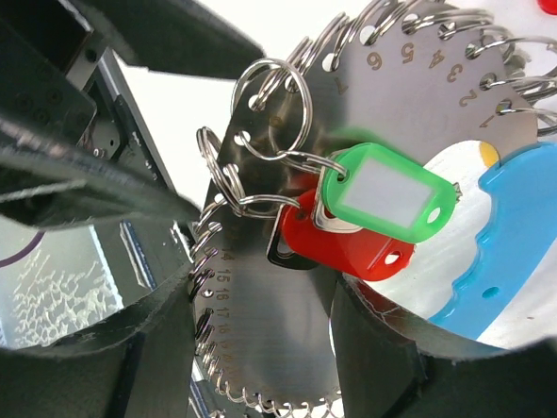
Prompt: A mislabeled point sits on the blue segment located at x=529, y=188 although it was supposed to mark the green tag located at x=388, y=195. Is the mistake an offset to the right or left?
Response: right

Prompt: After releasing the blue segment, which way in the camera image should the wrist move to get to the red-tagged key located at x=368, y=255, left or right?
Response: left

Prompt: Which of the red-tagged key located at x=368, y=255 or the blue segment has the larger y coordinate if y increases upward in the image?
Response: the blue segment

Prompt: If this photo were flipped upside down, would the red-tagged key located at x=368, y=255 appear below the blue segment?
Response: no

